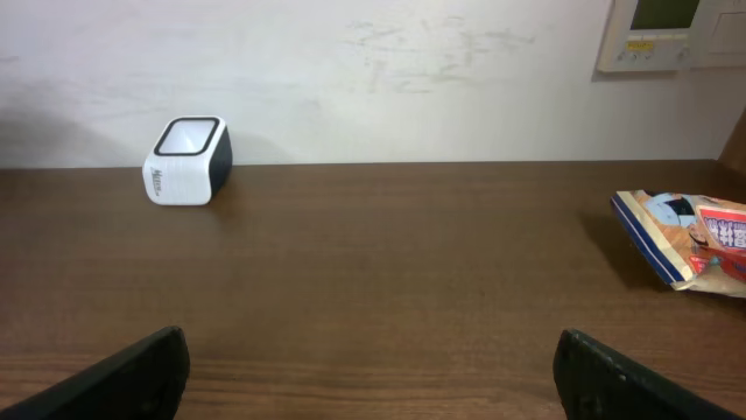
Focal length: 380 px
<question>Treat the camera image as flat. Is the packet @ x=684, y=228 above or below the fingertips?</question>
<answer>above</answer>
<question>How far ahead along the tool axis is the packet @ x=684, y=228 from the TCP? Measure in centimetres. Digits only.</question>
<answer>23.9</answer>
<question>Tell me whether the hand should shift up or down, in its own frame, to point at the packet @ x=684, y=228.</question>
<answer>down</answer>
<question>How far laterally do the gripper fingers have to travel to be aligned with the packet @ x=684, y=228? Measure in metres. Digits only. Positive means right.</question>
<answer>0.291</answer>
